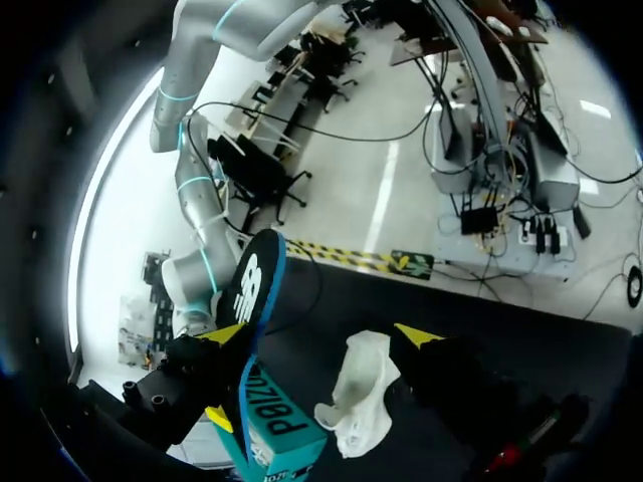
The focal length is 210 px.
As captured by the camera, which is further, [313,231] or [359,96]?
[359,96]

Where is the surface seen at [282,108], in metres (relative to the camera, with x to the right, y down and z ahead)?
(-0.665, -2.339, 3.016)

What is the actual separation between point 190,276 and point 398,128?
6.137ft

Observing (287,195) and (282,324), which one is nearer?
(282,324)

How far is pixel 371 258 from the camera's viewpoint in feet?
4.66

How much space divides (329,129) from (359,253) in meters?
1.77

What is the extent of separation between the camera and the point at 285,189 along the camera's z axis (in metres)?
2.32

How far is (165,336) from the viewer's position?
1.98 metres

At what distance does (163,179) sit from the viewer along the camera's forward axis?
213.4 cm

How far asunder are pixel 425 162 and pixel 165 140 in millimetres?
1471

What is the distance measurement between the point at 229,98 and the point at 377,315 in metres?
3.58

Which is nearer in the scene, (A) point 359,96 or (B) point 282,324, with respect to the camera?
(B) point 282,324

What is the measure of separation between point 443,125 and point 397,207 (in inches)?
26.71

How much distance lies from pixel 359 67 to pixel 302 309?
141.71 inches

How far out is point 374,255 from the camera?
1.41 meters

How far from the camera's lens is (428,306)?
336 millimetres

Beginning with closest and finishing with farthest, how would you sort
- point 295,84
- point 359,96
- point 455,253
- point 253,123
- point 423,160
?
point 455,253 < point 423,160 < point 359,96 < point 253,123 < point 295,84

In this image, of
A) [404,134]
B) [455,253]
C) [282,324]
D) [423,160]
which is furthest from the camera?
[404,134]

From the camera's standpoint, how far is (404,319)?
0.36m

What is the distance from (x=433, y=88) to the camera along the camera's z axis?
29.78 inches

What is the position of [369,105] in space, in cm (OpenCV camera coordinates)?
(52.9, -157.4, 195.6)

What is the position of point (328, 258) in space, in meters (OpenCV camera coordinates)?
(0.049, 0.098, 1.724)

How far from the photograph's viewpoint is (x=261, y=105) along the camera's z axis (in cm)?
258.3
